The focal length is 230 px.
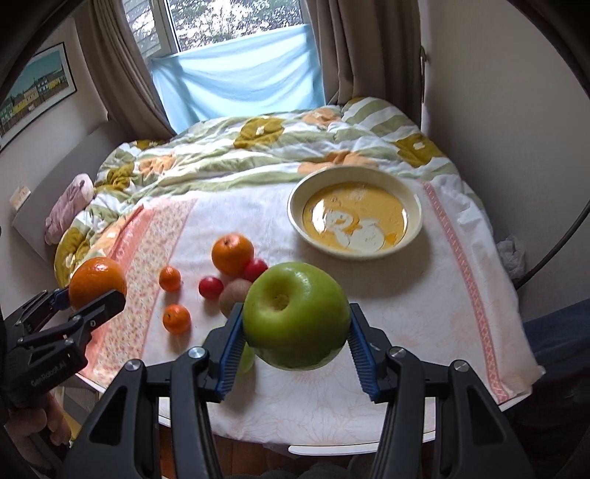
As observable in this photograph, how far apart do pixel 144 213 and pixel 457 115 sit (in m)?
1.30

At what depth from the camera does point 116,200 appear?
824 mm

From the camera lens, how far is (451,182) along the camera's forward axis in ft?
1.79

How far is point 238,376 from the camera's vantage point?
21.7 cm

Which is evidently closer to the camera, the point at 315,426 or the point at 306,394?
the point at 315,426

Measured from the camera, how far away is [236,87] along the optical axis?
118.8 centimetres

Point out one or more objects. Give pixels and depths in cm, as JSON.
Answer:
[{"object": "bowl", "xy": [414, 217], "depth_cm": 29.0}, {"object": "green apple", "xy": [295, 313], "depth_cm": 8.5}]

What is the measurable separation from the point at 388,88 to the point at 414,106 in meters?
0.19

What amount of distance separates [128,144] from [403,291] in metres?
1.63

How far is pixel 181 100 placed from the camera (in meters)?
1.21

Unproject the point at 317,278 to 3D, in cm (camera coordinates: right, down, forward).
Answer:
(0.9, 1.1, 9.5)

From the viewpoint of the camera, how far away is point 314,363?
0.286 ft

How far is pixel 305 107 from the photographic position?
129.5 centimetres

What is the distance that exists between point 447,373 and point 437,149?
2.997 feet

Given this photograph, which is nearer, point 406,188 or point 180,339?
point 180,339

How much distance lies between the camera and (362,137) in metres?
0.77

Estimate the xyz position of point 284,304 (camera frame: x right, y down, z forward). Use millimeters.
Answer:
(-5, 22, 95)

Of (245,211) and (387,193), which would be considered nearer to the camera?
(387,193)
